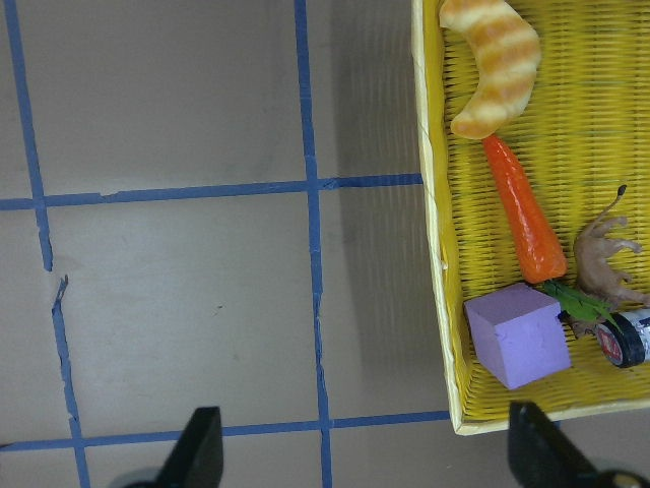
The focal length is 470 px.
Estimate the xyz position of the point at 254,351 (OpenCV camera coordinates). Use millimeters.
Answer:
(-68, 100, 449)

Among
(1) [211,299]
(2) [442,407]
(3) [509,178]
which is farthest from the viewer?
(2) [442,407]

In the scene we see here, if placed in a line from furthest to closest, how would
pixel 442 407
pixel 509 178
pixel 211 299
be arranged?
1. pixel 442 407
2. pixel 211 299
3. pixel 509 178

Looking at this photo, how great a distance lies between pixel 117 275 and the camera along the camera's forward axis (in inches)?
16.96

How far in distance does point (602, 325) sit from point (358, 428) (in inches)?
9.81

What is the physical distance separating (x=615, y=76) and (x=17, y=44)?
514 mm

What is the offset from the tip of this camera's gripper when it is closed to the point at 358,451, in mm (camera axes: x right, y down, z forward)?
(20, 148, 311)

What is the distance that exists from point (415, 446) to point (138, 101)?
417 mm

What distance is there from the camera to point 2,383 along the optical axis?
44.5cm

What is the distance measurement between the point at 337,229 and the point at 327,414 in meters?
0.183

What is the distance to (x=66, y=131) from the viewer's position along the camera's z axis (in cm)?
40.7

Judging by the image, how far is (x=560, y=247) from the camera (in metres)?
0.409

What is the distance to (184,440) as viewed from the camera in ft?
0.404

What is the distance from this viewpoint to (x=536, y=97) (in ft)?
1.350

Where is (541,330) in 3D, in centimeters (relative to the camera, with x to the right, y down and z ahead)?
(17.6, 6.9, 38.4)

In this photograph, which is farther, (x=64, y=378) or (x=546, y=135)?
(x=64, y=378)

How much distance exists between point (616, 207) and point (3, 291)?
567 millimetres

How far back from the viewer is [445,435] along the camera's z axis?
18.58 inches

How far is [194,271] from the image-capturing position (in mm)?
433

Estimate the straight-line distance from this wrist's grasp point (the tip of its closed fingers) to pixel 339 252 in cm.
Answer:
27.9

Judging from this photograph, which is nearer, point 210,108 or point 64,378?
point 210,108

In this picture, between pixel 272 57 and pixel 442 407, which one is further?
pixel 442 407

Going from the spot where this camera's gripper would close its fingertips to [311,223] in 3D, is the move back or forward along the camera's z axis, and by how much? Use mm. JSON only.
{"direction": "forward", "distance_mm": 269}

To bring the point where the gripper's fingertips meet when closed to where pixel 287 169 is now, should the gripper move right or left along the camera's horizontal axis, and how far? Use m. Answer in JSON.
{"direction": "left", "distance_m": 0.046}

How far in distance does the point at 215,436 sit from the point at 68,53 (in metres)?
0.385

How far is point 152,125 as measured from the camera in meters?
0.409

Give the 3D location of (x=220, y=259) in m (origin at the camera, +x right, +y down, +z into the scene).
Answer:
(-0.096, 0.013, 0.432)
